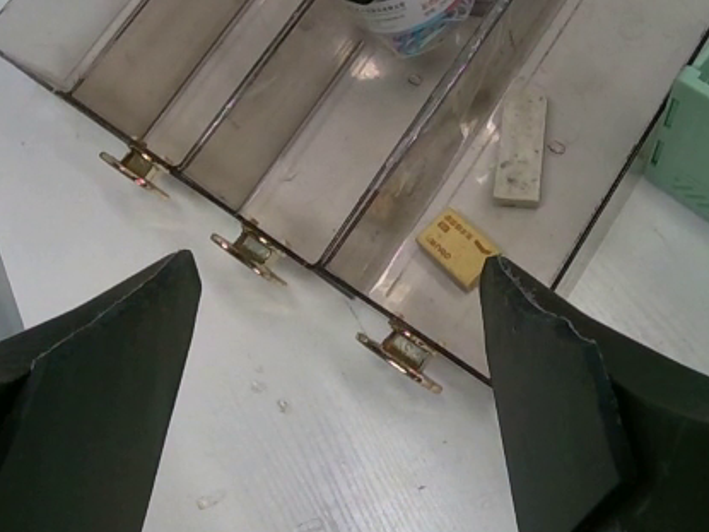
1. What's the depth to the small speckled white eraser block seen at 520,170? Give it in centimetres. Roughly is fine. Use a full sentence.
The range from the camera to the small speckled white eraser block seen at 520,170 is 30 cm.
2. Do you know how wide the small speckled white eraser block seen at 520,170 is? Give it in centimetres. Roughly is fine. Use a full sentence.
Width-wise, the small speckled white eraser block seen at 520,170 comes in at 2 cm.
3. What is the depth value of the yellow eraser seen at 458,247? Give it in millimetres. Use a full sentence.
The yellow eraser seen at 458,247 lies at roughly 295 mm from the camera.
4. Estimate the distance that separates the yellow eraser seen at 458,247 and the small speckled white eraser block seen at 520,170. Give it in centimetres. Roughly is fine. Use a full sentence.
A straight line from the yellow eraser seen at 458,247 to the small speckled white eraser block seen at 520,170 would be 4 cm long.
